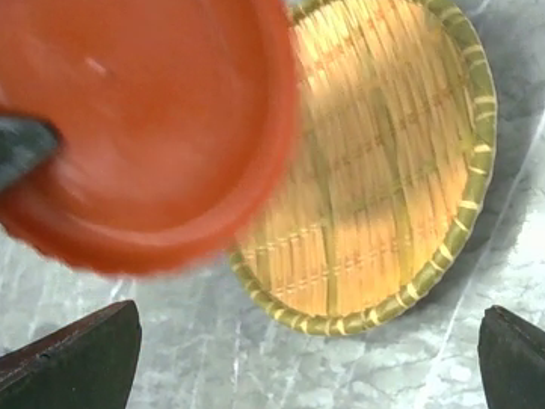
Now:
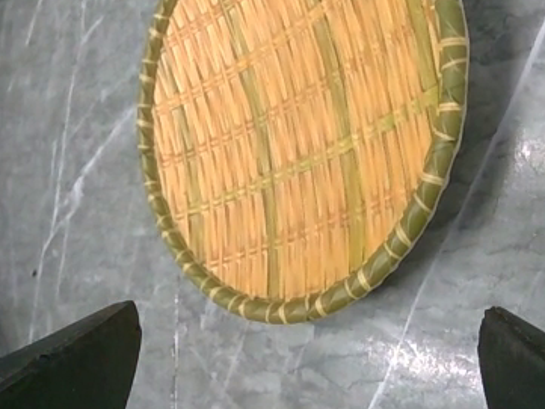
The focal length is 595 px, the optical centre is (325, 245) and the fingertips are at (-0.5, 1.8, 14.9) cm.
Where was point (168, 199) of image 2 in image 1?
[239, 240]
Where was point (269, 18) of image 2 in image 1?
[332, 92]
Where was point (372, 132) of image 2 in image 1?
[418, 174]
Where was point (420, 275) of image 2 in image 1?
[458, 291]
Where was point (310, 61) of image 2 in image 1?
[366, 123]
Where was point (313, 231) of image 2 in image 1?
[367, 257]
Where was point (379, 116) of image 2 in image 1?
[424, 162]
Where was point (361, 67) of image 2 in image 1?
[409, 125]
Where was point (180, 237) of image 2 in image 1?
[249, 270]
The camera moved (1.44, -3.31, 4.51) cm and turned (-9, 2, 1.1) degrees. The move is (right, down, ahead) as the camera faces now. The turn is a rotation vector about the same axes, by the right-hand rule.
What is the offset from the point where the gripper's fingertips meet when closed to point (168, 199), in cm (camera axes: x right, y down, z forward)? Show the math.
Same point in image 1: (239, 240)
Lens distortion: small
Without the rotation = (239, 240) rotated by (9, -2, -1.1) degrees = (215, 147)
Shift in y = 147 - 199 = -52 px
Pixels from centre = 147 - 245 = -98 px
Depth = (focal length × move down - pixels from centre × move ahead) / shift = (595 × (-3.31) - (-98) × 4.51) / (-52) = (-1969.45 - (-441.98)) / (-52) = -1527.47 / (-52) = 29.4 cm
Right of the camera = (x - centre x) × depth / focal length = (168 - 325) × 29.4 / 595 = -7.8 cm
Down from the camera = (y - centre y) × depth / focal length = (199 - 245) × 29.4 / 595 = -2.3 cm
Offset = (right, down, depth) - fingertips = (-7.8, -2.3, 29.4) - (-0.5, 1.8, 14.9) = (-7.3, -4.1, 14.5) cm
Would the fingertips close on that exact spot? no
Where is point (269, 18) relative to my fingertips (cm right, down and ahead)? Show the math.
Same point in image 1: (332, 92)
Lens distortion: small
Without the rotation = (332, 92) rotated by (9, -2, -1.1) degrees = (307, -13)
Shift in x = 307 - 269 = 38 px
Pixels from centre = 307 - 325 = -18 px
Depth = (focal length × move right - pixels from centre × move ahead) / shift = (595 × 1.44 - (-18) × 4.51) / 38 = (856.8 - (-81.18)) / 38 = 937.98 / 38 = 24.7 cm
Right of the camera = (x - centre x) × depth / focal length = (269 - 325) × 24.7 / 595 = -2.3 cm
Down from the camera = (y - centre y) × depth / focal length = (18 - 245) × 24.7 / 595 = -9.4 cm
Offset = (right, down, depth) - fingertips = (-2.3, -9.4, 24.7) - (-0.5, 1.8, 14.9) = (-1.8, -11.2, 9.8) cm
Would the fingertips close on that exact spot? no
